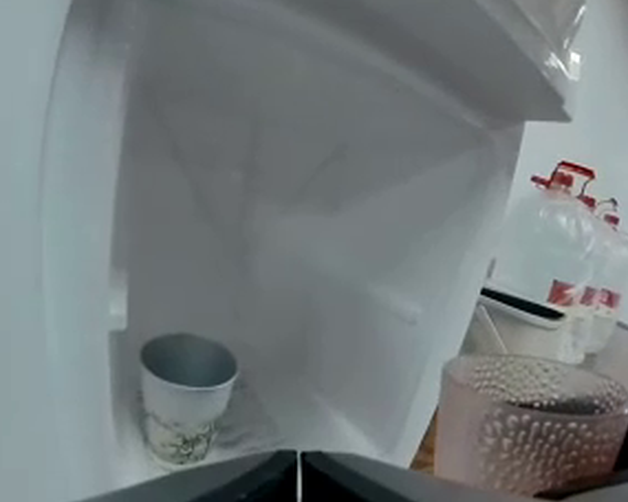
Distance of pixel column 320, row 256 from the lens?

Maybe 37.6 centimeters.

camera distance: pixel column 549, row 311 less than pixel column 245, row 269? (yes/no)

No

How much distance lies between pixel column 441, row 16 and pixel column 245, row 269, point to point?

My estimate is 27.0 centimeters.

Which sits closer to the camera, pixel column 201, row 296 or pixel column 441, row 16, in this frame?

Looks like pixel column 441, row 16.

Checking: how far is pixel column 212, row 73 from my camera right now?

Depth: 26.2 centimeters.

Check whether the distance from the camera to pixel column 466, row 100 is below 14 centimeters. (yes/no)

No

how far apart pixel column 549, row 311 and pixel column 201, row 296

Around 66.6 centimeters.

